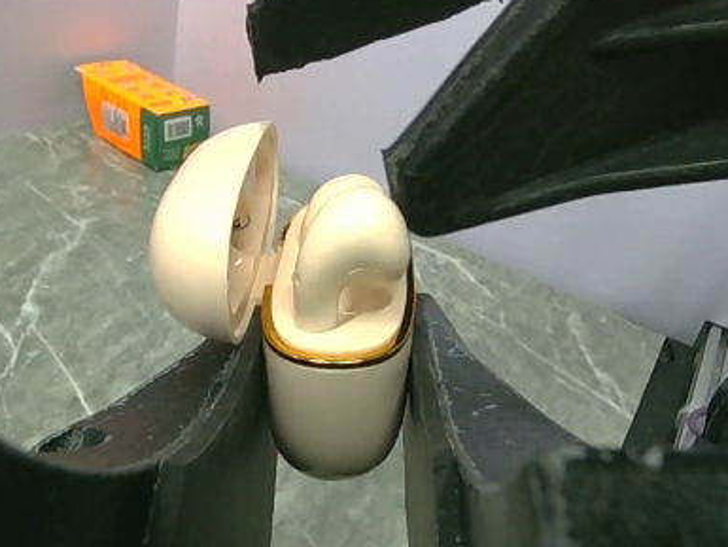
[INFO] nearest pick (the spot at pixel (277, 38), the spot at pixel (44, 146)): the spot at pixel (277, 38)
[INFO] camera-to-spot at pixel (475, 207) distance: 11cm
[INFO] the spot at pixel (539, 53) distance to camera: 9cm
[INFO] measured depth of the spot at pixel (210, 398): 9cm
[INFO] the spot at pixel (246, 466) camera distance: 10cm
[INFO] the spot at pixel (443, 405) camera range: 9cm
